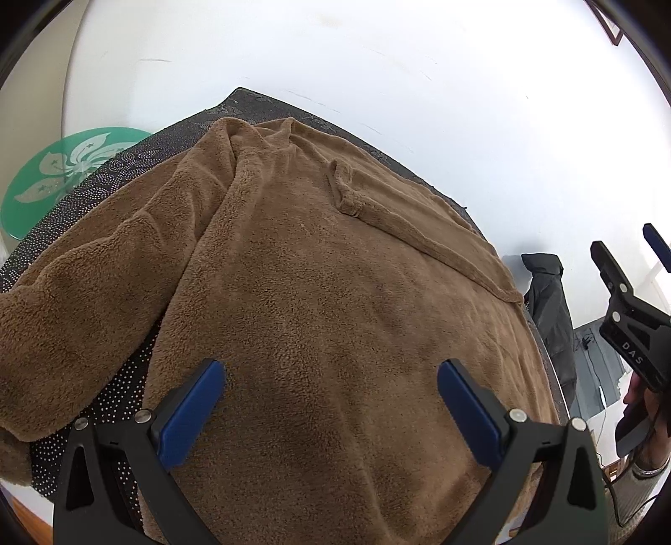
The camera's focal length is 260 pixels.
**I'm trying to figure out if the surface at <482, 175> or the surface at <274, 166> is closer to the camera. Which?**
The surface at <274, 166>

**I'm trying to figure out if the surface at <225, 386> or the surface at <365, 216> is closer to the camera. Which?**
The surface at <225, 386>

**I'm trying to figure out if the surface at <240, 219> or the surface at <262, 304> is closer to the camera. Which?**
The surface at <262, 304>

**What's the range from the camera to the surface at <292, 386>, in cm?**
12.7 cm

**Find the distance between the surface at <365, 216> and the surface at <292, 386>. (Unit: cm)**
20.7 cm

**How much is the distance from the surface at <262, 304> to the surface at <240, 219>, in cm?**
6.8 cm

